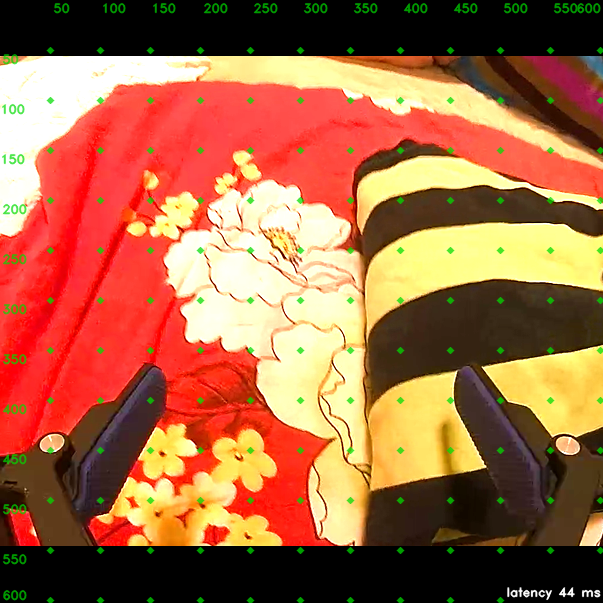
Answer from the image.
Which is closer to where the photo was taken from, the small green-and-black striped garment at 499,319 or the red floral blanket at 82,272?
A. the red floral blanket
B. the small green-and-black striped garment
B
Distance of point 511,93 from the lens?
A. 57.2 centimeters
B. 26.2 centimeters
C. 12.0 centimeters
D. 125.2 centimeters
A
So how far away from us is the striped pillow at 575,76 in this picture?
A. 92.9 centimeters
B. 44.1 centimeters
B
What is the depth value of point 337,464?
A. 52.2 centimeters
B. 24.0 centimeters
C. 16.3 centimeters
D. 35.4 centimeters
C
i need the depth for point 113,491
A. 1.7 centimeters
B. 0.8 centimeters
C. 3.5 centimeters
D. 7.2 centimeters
D
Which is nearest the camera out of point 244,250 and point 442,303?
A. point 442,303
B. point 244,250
A
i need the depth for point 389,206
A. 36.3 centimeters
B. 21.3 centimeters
B
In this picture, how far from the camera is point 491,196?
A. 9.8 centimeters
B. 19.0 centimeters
B
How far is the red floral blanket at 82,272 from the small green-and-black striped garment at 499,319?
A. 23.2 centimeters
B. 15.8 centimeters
A
